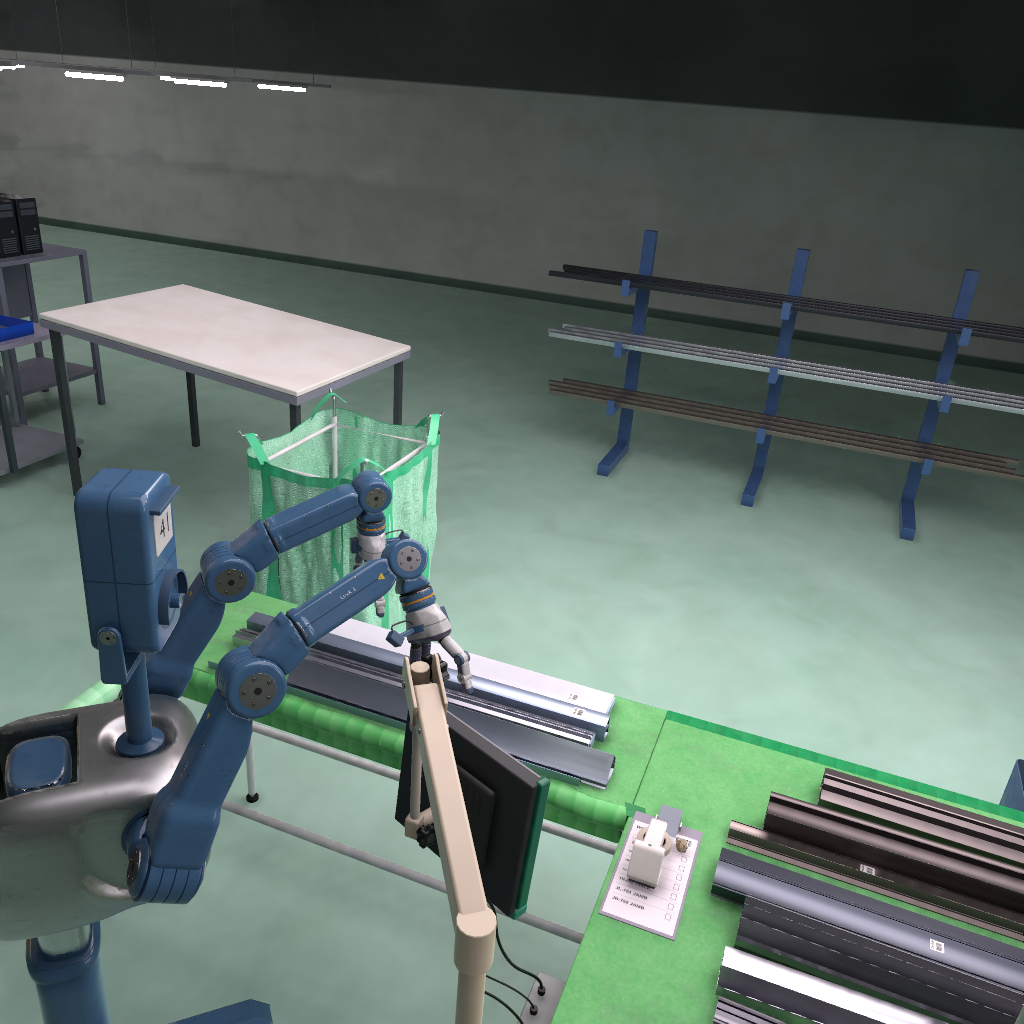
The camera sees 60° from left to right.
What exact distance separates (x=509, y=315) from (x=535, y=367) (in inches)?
85.71

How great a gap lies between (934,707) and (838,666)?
445mm

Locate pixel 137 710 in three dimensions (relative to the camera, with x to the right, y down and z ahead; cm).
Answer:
(-63.6, 33.7, 151.3)

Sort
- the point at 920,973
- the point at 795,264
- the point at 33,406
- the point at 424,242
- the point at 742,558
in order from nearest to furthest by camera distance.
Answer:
the point at 920,973, the point at 742,558, the point at 795,264, the point at 33,406, the point at 424,242

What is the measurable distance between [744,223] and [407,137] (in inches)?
172.39

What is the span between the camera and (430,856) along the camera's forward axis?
302.9cm

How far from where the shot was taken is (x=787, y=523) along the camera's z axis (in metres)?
5.726

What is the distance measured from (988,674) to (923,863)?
9.065ft

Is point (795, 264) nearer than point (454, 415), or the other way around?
point (795, 264)

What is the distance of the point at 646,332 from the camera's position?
1027.4 centimetres

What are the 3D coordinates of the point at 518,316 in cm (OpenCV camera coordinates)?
(7.7, -231.2, 1054.3)

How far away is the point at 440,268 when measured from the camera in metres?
11.807

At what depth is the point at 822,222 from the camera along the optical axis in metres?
9.938

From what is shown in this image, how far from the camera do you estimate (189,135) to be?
12.433 metres

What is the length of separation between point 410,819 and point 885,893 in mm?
1089

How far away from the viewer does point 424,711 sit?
1.369 m

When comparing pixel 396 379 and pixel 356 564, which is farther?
pixel 396 379

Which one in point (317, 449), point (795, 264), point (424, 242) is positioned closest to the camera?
point (317, 449)

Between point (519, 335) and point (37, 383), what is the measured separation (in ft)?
16.242

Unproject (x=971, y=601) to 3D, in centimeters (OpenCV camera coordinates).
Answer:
(255.4, 49.7, 495.4)

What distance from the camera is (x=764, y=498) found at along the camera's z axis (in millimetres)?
6073

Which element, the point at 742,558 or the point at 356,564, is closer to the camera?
the point at 356,564

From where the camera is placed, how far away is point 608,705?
2426 mm
